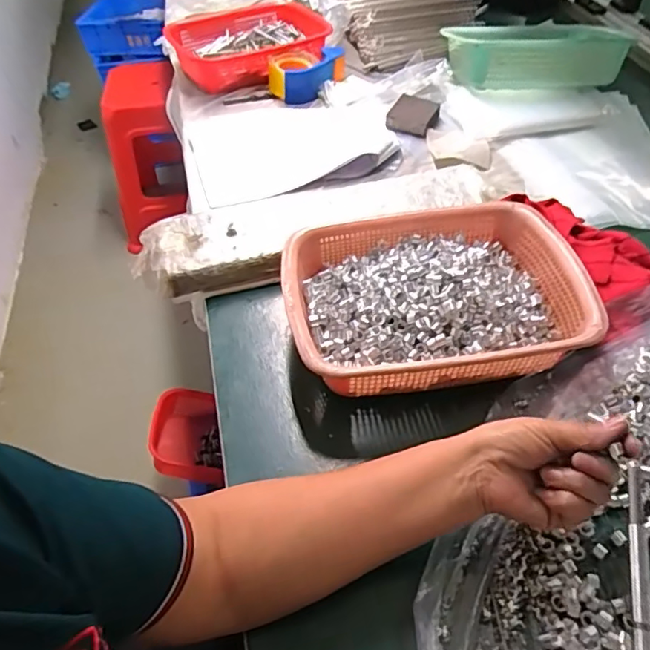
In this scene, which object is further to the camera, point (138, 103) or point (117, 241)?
point (117, 241)

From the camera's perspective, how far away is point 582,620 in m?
0.40

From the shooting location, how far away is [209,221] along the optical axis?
663 mm

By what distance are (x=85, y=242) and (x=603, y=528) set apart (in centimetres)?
173.3

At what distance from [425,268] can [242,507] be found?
0.31 metres

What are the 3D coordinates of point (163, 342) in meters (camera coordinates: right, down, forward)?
(-0.468, 0.051, 1.578)

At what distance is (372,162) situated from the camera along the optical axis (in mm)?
793

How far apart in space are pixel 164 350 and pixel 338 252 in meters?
1.08

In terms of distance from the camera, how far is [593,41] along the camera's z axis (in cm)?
86.2

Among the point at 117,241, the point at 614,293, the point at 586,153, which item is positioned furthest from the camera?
the point at 117,241

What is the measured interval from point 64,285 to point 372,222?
1380 millimetres

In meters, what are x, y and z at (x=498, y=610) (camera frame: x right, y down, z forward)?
(0.129, 0.212, 0.405)

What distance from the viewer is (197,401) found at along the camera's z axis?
121.9cm

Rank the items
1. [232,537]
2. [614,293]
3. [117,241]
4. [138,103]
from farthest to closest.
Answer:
[117,241] → [138,103] → [614,293] → [232,537]

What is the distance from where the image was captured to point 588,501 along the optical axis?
0.39 meters

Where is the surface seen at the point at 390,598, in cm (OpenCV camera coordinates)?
(4.9, 20.6, 41.0)

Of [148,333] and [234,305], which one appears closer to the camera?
[234,305]

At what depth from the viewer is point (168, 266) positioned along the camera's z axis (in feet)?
2.01

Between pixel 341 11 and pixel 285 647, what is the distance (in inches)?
41.61

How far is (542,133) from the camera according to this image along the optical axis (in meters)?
0.85

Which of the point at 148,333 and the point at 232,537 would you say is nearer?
the point at 232,537

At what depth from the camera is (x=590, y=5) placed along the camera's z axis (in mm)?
1146

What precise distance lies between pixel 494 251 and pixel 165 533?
464mm
